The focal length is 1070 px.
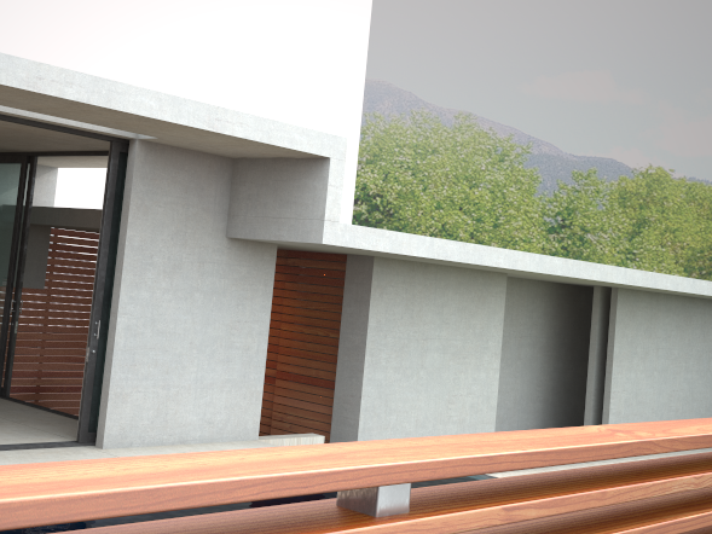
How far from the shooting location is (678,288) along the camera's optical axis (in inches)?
713

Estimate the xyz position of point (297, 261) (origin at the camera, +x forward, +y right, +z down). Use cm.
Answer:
(1559, -85, -8)

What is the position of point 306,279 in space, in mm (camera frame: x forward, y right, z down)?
(15451, -720, 179)

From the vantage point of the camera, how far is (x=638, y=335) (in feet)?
67.2

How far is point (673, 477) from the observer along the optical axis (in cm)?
231

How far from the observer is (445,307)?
1569 cm

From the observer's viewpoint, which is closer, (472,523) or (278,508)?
(278,508)

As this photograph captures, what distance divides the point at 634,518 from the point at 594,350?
1813 cm

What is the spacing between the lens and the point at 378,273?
14.5 metres

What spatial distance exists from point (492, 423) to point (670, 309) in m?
6.35

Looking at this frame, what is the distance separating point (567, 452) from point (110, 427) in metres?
9.79

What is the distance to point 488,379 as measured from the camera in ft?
54.7

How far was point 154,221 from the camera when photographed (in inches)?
450

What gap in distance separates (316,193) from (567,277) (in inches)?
220

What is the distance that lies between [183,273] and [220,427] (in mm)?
1897

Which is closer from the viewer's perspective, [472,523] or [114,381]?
[472,523]

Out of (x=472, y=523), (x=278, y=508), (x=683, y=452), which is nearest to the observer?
(x=278, y=508)

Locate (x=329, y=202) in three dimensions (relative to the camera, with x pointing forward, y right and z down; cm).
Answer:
(1134, -28, -69)

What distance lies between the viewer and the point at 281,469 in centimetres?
141

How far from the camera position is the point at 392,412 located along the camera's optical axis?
48.8 ft

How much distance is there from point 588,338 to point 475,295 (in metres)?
6.58

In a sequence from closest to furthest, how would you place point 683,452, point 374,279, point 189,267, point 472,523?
point 472,523 → point 189,267 → point 374,279 → point 683,452

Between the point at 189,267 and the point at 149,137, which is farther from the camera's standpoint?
the point at 189,267
